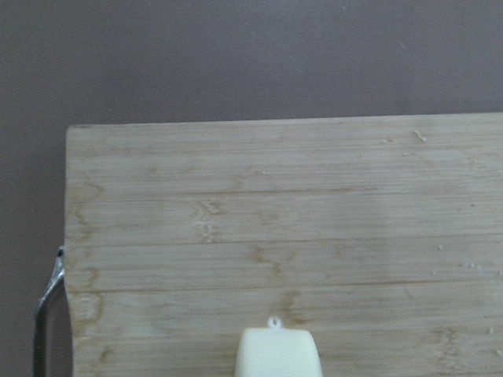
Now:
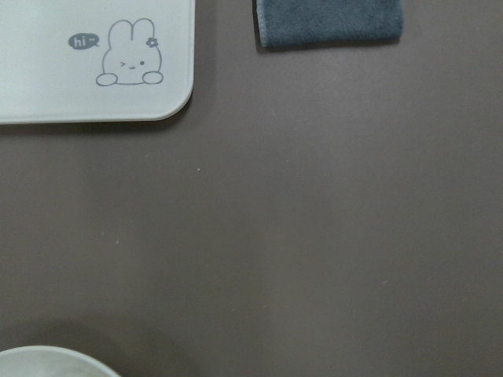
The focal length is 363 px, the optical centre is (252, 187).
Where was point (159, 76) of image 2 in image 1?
out of view
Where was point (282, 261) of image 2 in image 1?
out of view
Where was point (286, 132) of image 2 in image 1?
out of view
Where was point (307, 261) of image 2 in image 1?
out of view
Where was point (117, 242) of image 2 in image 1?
out of view
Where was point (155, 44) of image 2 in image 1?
out of view
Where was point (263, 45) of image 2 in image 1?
out of view
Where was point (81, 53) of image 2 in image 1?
out of view
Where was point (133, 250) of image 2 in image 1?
out of view
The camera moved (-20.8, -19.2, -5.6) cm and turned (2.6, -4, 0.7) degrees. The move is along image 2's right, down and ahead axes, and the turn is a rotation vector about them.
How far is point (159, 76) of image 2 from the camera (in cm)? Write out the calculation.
Match in image 1: out of view, so can't triangulate
Depth by eye ~ 32.1 cm
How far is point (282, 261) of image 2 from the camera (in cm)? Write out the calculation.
Match in image 1: out of view, so can't triangulate
Depth by eye ~ 29.4 cm
